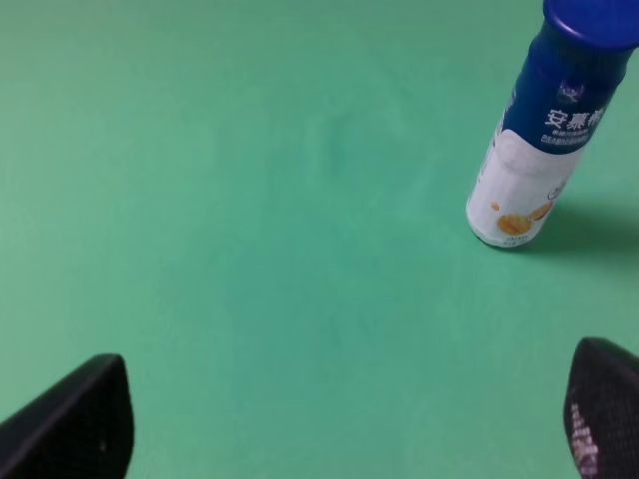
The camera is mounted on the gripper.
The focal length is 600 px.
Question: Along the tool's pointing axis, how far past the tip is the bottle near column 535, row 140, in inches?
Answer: 7.3 in

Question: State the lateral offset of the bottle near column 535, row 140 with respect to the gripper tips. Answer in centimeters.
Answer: right by 9.9 cm

